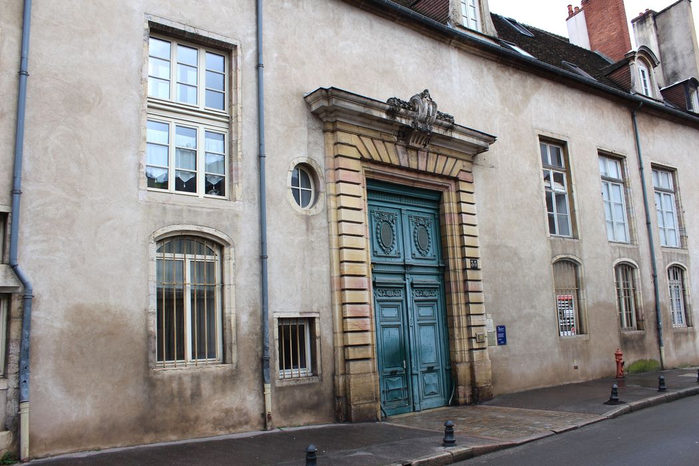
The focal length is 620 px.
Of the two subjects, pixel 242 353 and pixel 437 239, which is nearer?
pixel 242 353

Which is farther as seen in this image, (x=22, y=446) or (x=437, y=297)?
(x=437, y=297)

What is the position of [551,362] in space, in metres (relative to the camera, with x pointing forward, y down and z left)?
(13.01, 2.72, -4.24)

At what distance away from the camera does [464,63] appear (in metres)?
13.0

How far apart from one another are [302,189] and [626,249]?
30.8 ft

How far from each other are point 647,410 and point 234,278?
22.9 ft

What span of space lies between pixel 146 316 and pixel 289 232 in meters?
2.53

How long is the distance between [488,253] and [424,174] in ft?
7.17

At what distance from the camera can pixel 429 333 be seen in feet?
37.2

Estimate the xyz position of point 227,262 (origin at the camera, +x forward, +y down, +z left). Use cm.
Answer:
(880, 42, 173)

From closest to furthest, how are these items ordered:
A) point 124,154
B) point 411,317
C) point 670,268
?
point 124,154 < point 411,317 < point 670,268

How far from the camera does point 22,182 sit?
7312mm

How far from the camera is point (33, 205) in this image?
7.34 m

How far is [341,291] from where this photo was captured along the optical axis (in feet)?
32.3

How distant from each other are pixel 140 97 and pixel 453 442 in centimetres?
607

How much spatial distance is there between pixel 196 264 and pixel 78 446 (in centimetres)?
272

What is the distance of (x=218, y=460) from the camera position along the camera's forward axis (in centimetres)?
692

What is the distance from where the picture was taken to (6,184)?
7.18 meters

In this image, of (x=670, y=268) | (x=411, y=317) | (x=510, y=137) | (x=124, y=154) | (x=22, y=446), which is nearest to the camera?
(x=22, y=446)

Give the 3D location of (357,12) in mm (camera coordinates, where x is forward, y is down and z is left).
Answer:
(11250, -4007, -151)

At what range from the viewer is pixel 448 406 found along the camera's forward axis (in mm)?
11273

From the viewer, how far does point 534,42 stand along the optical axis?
60.3 feet

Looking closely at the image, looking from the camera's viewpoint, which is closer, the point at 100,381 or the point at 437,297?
the point at 100,381
